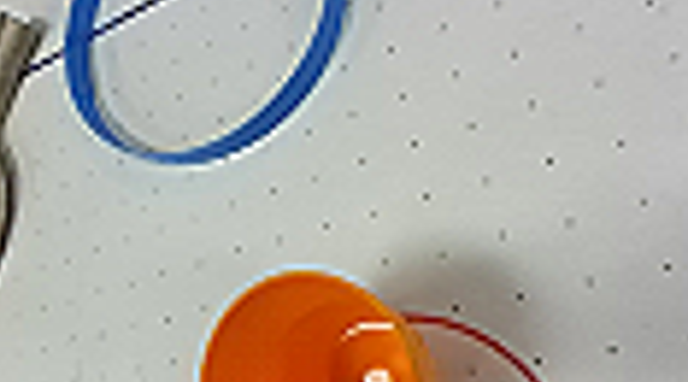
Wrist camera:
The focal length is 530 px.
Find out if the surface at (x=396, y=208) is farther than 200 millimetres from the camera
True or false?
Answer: True.
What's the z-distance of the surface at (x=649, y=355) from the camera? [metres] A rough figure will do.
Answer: 0.19 metres.
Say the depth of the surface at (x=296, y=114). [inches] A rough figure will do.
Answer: 11 inches.
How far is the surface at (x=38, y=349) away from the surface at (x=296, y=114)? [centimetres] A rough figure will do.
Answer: 23 centimetres.
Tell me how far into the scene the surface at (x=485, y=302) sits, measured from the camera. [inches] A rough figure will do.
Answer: 9 inches.
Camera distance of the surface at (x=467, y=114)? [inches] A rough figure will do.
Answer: 9 inches.
